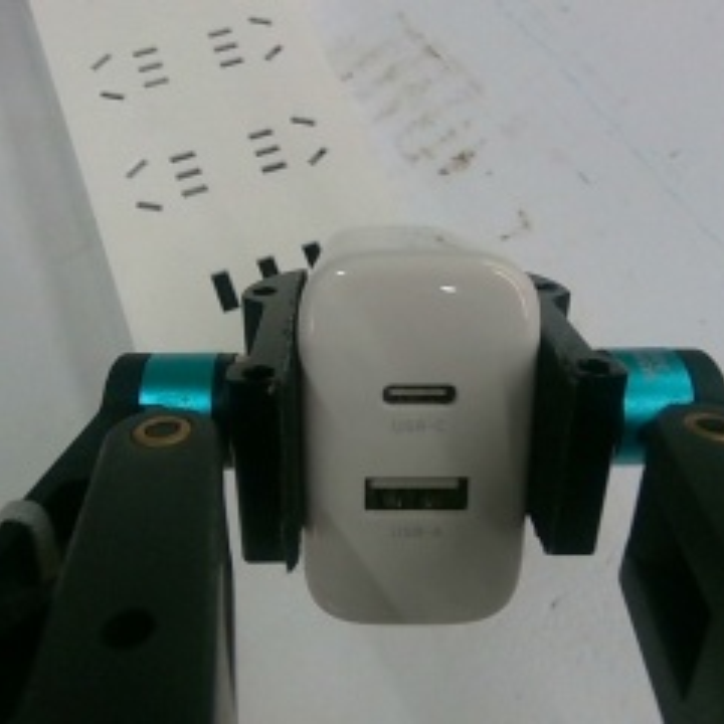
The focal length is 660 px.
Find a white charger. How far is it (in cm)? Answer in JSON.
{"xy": [417, 438], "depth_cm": 9.5}
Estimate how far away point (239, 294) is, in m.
0.19
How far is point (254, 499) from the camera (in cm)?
8.8
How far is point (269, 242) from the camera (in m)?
0.19
